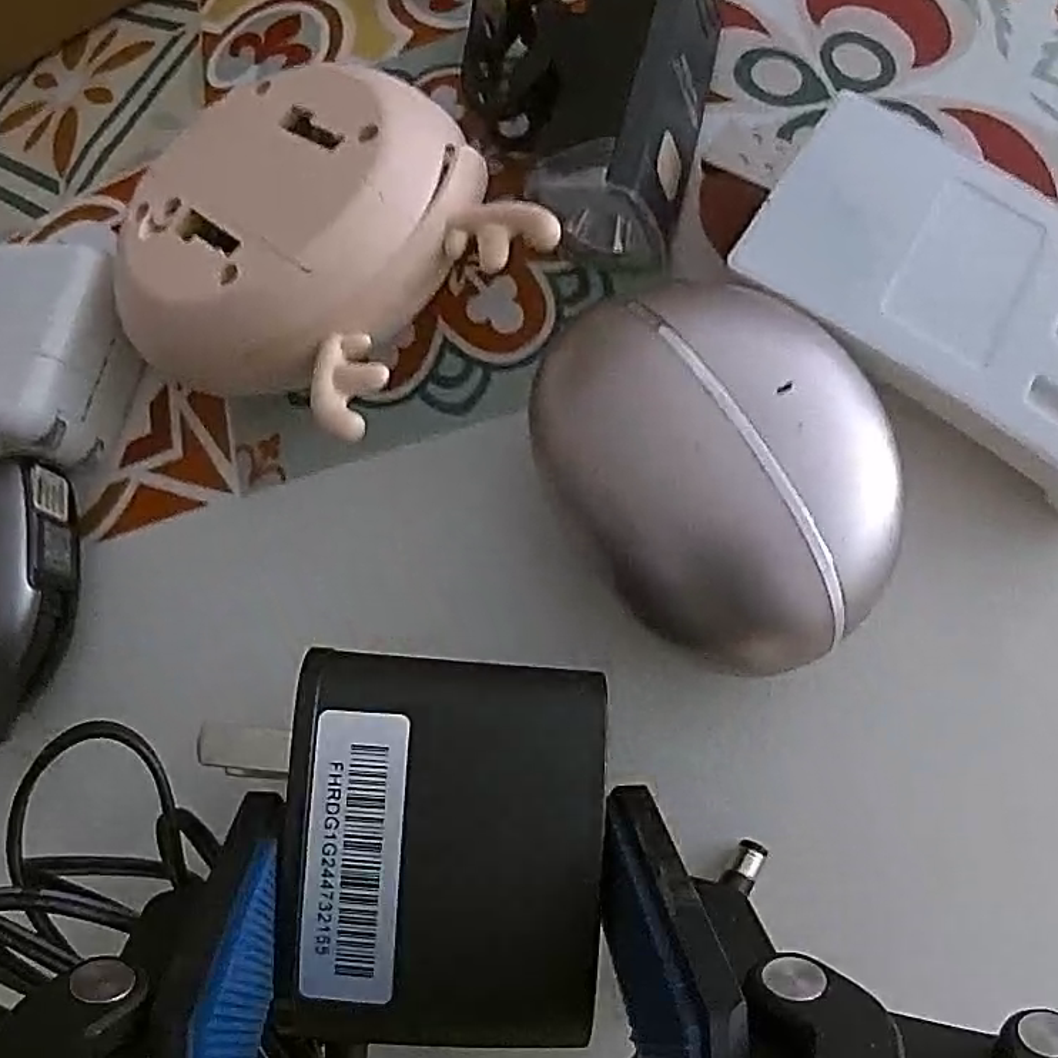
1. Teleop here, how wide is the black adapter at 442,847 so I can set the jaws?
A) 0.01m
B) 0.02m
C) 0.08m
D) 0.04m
D
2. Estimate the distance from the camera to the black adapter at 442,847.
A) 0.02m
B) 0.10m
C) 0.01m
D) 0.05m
B
